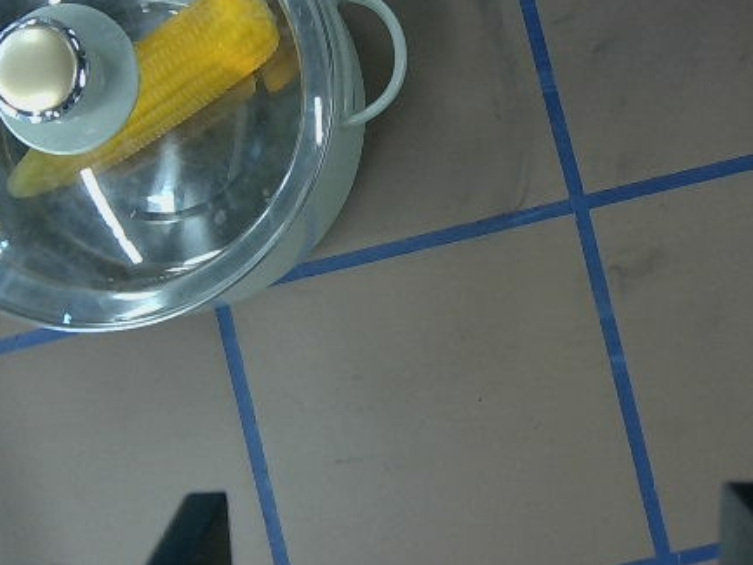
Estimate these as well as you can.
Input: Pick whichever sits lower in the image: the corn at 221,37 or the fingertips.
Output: the fingertips
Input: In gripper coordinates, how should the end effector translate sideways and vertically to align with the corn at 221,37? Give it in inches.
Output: left by 4.5, then up by 4.9
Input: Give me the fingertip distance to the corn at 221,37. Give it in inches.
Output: 13.0
